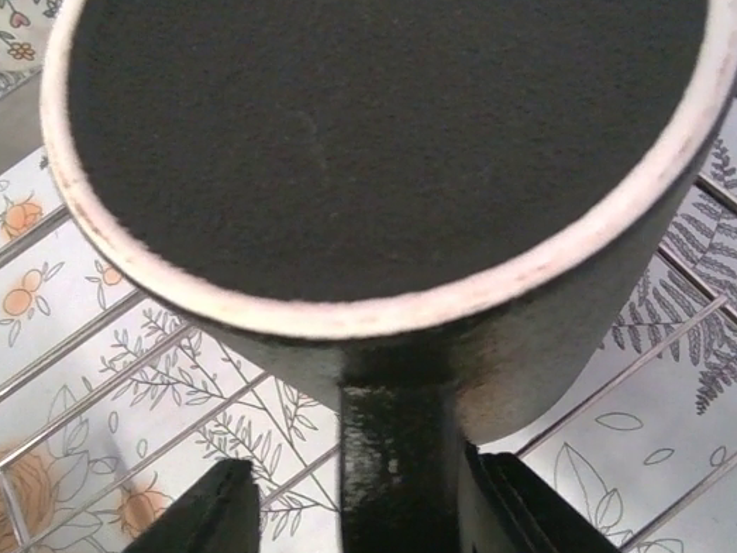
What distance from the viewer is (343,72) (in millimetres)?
68

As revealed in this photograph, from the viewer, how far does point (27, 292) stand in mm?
237

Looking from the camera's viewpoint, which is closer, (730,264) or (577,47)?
(577,47)

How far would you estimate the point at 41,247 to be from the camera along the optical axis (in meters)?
0.245

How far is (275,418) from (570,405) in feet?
0.301

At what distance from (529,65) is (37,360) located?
22.0cm

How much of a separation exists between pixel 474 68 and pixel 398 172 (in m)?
0.015

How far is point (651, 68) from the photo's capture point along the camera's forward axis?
6.0 cm

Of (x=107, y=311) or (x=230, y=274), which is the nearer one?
(x=230, y=274)

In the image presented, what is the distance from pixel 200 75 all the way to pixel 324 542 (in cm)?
14.9

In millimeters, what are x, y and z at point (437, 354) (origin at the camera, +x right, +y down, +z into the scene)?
(7, 8, 61)

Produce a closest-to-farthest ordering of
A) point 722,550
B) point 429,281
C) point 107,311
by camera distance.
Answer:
1. point 429,281
2. point 722,550
3. point 107,311

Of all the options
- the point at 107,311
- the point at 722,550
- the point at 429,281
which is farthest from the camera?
the point at 107,311

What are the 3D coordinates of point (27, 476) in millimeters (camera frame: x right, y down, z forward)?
(-119, 69, 207)

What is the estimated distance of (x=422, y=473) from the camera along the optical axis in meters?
0.068

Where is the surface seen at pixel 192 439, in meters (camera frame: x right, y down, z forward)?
(-0.059, 0.054, 0.200)

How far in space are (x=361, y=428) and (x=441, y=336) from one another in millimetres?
19

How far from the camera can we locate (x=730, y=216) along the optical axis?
0.192m

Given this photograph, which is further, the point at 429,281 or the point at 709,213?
the point at 709,213

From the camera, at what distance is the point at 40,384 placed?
0.220 m

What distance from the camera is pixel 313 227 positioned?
6.2cm

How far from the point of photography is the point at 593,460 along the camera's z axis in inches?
6.80
